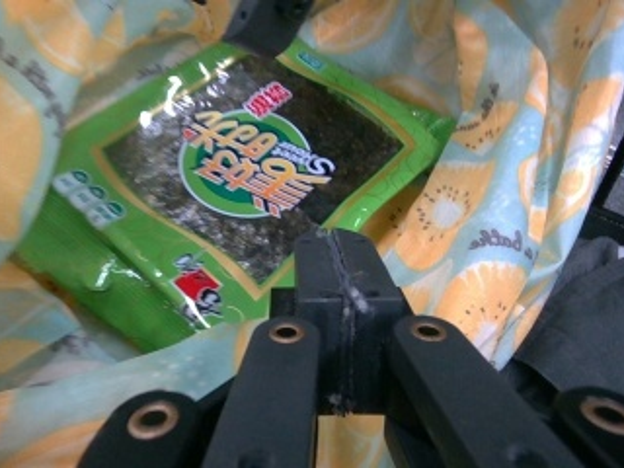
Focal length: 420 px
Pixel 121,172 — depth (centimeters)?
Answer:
14.8cm
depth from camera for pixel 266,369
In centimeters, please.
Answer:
6.1cm
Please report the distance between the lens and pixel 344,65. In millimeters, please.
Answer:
195mm
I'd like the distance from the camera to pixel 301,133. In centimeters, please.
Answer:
16.9cm
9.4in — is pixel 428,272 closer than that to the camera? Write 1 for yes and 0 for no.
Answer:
1
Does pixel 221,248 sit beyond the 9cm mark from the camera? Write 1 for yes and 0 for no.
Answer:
1
